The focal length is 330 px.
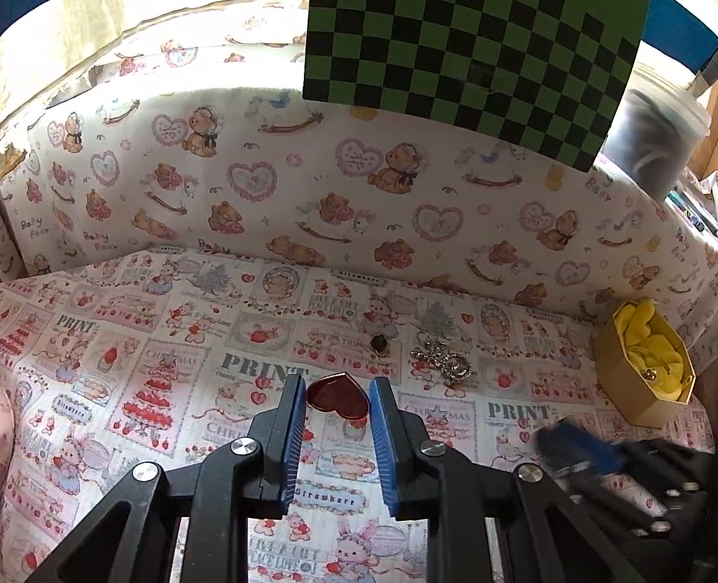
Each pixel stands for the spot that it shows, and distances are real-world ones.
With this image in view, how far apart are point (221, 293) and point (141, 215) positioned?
10.8 cm

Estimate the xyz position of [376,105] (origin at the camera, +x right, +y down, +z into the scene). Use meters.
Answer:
(0.010, -0.095, 0.147)

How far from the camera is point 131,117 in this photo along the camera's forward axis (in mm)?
165

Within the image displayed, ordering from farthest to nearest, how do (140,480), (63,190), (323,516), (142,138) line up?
(63,190) → (142,138) → (323,516) → (140,480)

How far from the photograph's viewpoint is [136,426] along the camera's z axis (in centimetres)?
14.8

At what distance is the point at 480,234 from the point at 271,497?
215 mm

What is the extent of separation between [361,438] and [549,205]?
0.647 feet

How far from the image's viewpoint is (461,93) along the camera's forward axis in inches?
5.38

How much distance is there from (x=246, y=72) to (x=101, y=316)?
21.6cm

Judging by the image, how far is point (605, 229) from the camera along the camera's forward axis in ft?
0.665

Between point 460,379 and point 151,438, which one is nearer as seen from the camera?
point 151,438

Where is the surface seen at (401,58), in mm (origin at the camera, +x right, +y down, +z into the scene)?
(22, -111, 127)

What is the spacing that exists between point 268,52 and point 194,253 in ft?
0.632

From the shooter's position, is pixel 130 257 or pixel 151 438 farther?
pixel 130 257

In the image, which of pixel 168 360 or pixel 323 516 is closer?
pixel 323 516

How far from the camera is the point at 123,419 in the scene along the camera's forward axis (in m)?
0.148

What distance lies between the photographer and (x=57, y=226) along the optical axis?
0.783ft

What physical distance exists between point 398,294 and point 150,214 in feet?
0.714

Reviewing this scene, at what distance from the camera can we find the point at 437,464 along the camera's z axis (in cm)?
7.2

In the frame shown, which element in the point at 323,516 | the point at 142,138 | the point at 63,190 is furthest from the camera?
the point at 63,190

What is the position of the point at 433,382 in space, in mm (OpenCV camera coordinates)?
(50, 60, 207)

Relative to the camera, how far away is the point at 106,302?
20.9cm

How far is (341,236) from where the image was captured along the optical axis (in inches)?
9.34
